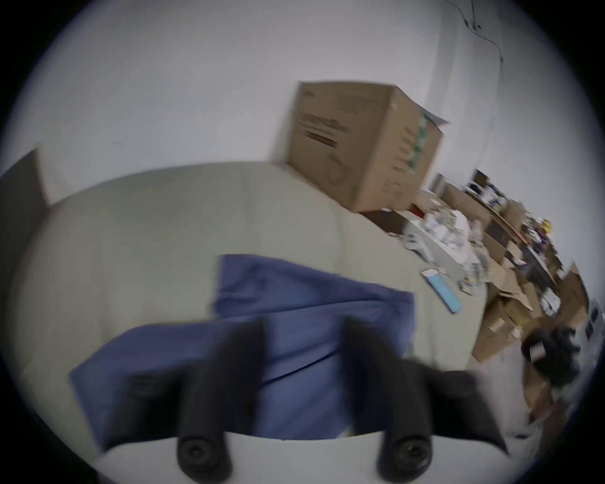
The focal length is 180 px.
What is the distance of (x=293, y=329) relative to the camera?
23.8 cm

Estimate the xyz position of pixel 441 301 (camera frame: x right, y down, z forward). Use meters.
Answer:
(0.393, 0.165, 0.390)

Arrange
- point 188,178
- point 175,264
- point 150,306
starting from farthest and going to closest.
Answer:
point 188,178 → point 175,264 → point 150,306

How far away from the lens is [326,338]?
23.6 cm

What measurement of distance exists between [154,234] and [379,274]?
0.563 metres

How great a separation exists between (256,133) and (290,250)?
0.767 metres

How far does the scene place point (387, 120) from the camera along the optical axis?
45.0 cm

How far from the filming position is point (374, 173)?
58.3 cm

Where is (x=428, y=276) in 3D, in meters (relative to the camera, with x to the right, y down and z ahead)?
(0.380, 0.104, 0.454)

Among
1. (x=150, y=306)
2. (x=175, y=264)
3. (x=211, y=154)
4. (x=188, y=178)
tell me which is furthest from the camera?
(x=211, y=154)

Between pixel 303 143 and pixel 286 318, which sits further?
pixel 303 143

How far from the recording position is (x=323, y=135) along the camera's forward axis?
703 mm

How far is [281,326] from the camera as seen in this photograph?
0.236m

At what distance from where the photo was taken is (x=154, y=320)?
0.663ft

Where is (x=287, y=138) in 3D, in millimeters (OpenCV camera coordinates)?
(-92, -615, 938)

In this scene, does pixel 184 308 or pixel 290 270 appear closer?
pixel 184 308

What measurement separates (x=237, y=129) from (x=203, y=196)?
0.503 meters

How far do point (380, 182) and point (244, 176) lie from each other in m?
0.551

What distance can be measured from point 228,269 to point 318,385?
240 mm

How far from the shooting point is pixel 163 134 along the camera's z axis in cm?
56.1

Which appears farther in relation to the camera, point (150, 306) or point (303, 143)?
point (303, 143)

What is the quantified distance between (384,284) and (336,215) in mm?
297

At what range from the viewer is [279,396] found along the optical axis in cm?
15.9
